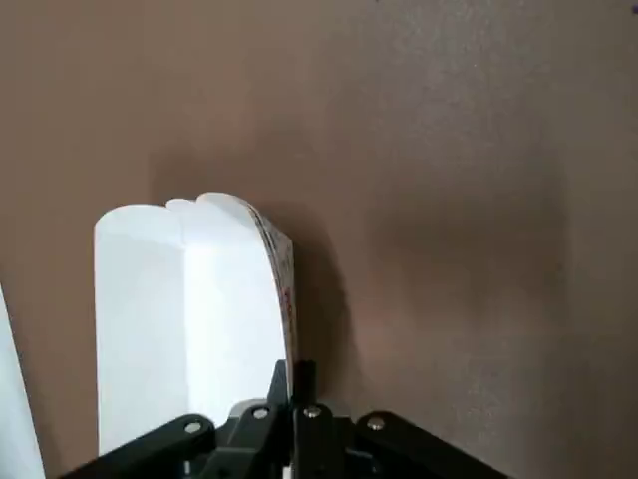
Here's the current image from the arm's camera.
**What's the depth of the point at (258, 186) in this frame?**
7.1 inches.

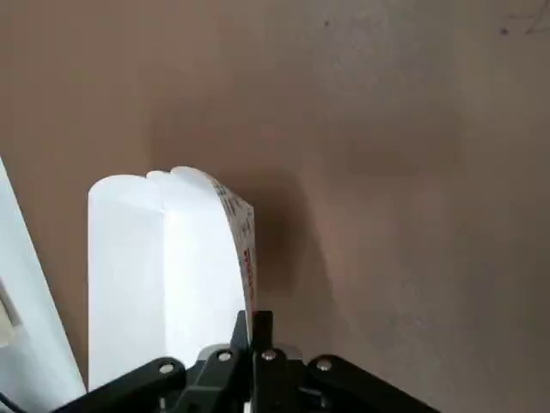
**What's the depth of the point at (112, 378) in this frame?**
7.3 inches.

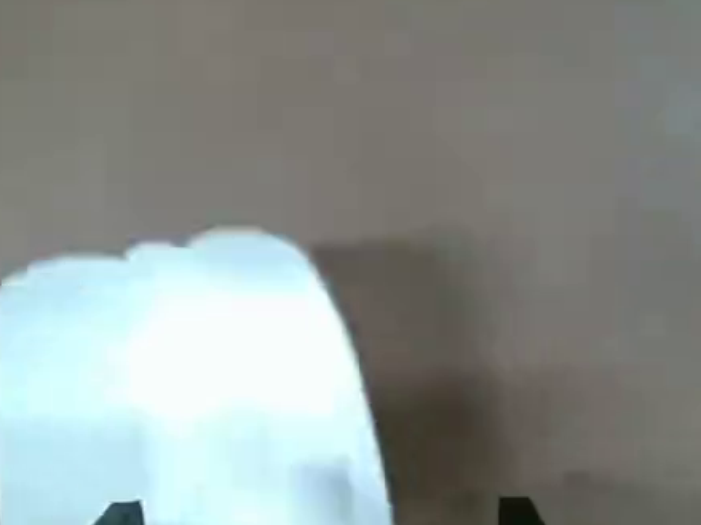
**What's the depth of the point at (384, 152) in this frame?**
6.9 inches.

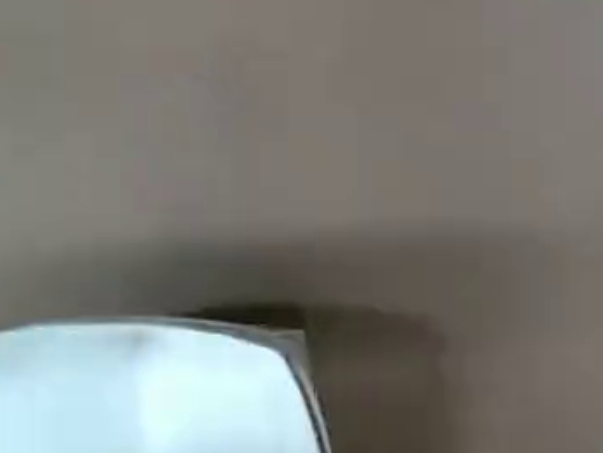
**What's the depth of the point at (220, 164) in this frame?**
7.1 inches.

